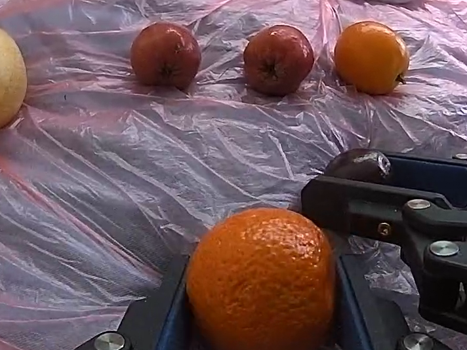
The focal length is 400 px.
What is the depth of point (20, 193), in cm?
11.7
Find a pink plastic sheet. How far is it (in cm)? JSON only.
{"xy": [101, 174], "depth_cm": 13.1}
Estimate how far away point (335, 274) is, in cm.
10.6
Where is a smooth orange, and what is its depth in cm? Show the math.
Location: (372, 57)
Edge pixels: (334, 46), (407, 70)
Apparent span = √((407 − 334)² + (70 − 46)²) = 77 px
True span ≈ 4.1 cm
Distance from the camera = focal length × true span ÷ apparent span = 400 × 4.1 ÷ 77 = 21.3 cm
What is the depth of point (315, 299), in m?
0.093
